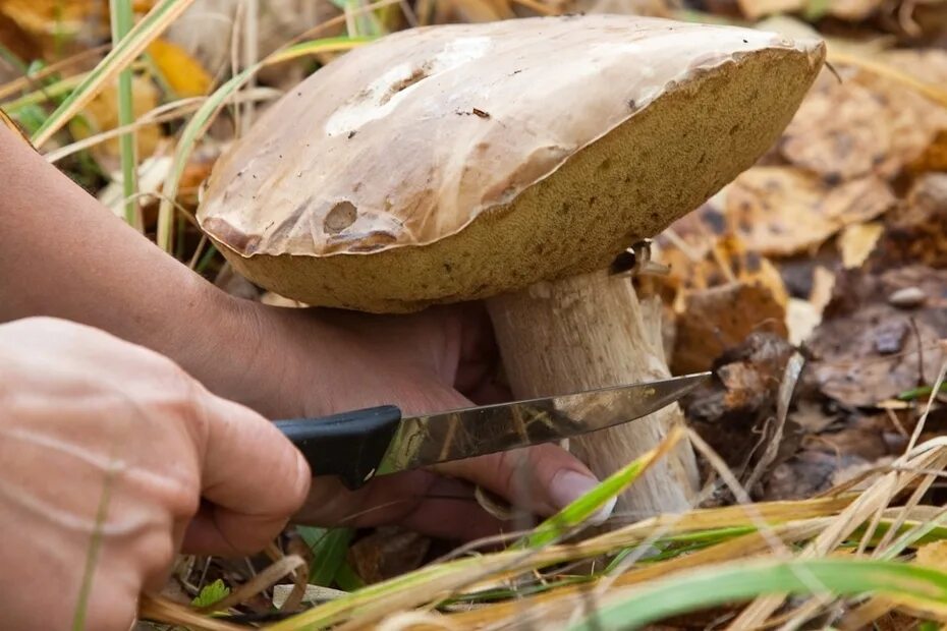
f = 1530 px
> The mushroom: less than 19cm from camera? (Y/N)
N.
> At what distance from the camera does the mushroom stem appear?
Looks like 51.8cm.
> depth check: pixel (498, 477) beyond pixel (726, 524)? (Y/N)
Y.
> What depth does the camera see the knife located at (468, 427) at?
The camera is 46.7cm from the knife located at (468, 427).
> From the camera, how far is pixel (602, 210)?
Close to 45.2cm.
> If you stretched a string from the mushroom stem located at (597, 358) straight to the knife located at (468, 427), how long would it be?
Best guess: 6.9cm.
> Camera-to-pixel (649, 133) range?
Estimated at 42.9cm.
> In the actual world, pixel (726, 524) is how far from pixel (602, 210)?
Straight line: 9.8cm.
